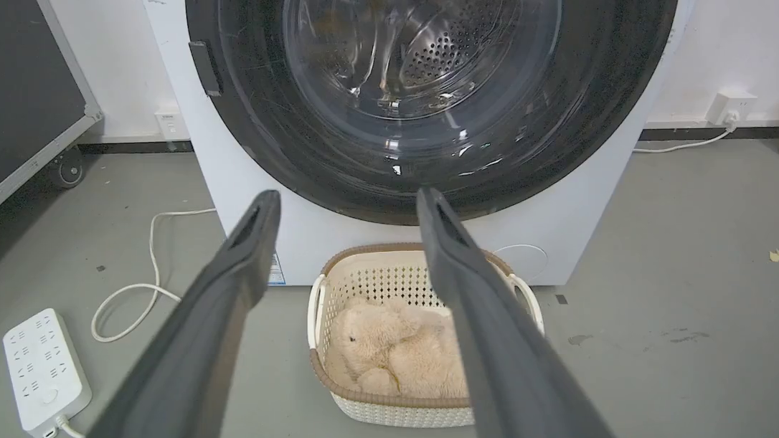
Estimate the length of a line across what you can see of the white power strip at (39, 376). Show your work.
Real span ~ 11.2 cm
Edges: (12, 388), (80, 361)
Span in the image = sqrt((80 - 12)**2 + (388 - 361)**2) = 73 px
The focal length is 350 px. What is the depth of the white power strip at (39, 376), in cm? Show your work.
Depth = focal length * real span / span in the image = 350 * 11.2 / 73 = 53.7 cm
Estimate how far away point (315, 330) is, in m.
0.484
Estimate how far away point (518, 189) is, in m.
0.451
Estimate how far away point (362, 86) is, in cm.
46.9
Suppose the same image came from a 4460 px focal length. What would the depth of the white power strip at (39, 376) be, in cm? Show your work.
Depth = focal length * real span / span in the image = 4460 * 11.2 / 73 = 684.3 cm
